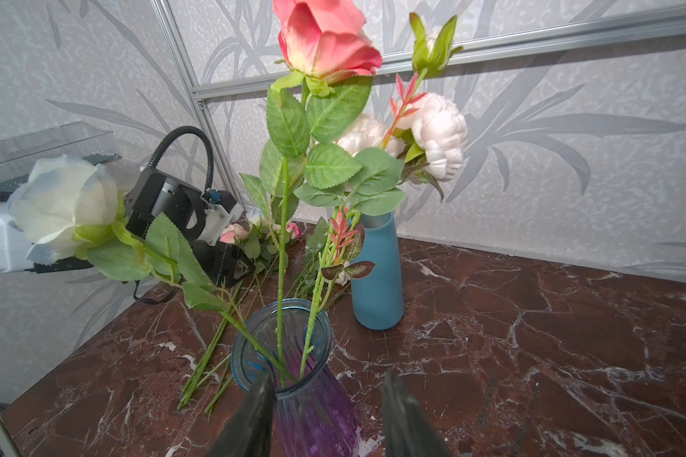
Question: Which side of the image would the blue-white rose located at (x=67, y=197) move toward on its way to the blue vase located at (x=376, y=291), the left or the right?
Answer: Right.

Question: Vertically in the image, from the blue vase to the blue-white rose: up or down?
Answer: Up.

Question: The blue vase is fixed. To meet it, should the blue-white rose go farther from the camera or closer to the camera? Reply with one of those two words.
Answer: Farther.

